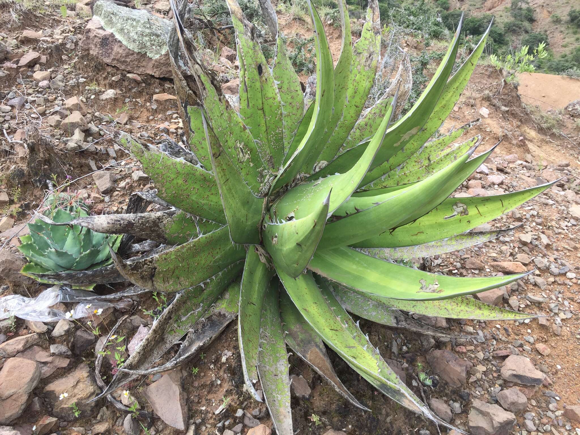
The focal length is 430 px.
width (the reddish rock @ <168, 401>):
3.6 inches
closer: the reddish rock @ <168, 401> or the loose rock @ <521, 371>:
The reddish rock
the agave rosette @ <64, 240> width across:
11.3 inches
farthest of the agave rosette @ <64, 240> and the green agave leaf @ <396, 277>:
The agave rosette
